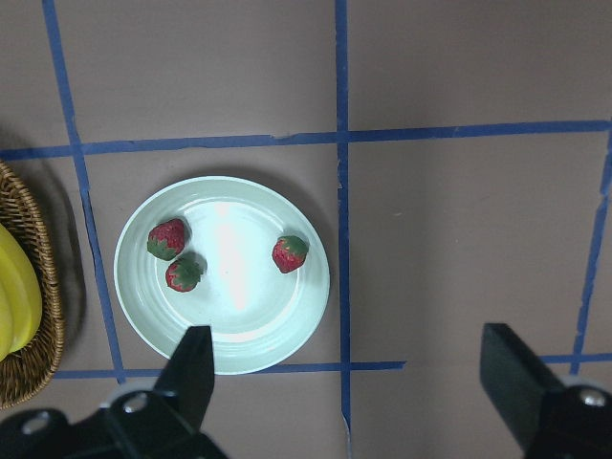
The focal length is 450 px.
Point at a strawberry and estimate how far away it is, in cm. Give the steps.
Pixel: (290, 251)
Edges: (274, 262), (304, 242)
Size in pixels = sqrt((304 - 274)**2 + (262 - 242)**2) = 36 px
Actual size ~ 3.2 cm
Distance = focal length * actual size / size in pixels = 450 * 3.2 / 36 = 40.0 cm
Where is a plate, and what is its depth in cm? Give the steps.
Pixel: (262, 313)
Edges: (119, 241), (325, 306)
Size in pixels = sqrt((325 - 119)**2 + (306 - 241)**2) = 216 px
Actual size ~ 19.6 cm
Distance = focal length * actual size / size in pixels = 450 * 19.6 / 216 = 40.8 cm
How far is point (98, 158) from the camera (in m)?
0.401
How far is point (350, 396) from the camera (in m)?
0.476
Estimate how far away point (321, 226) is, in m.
0.419
